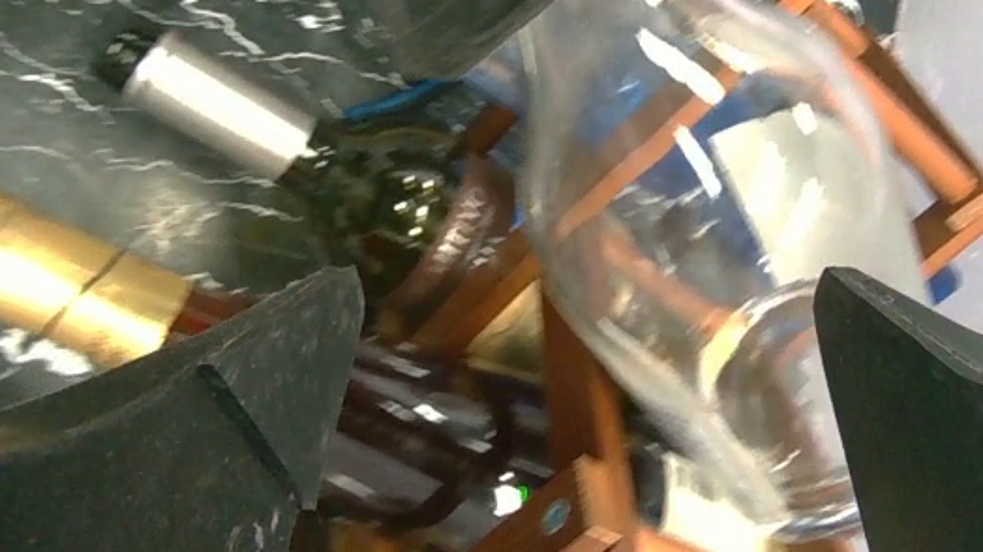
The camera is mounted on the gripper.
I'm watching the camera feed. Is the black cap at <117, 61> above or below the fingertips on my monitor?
above
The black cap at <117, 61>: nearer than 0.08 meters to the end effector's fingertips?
no
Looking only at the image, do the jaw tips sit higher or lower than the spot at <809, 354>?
higher
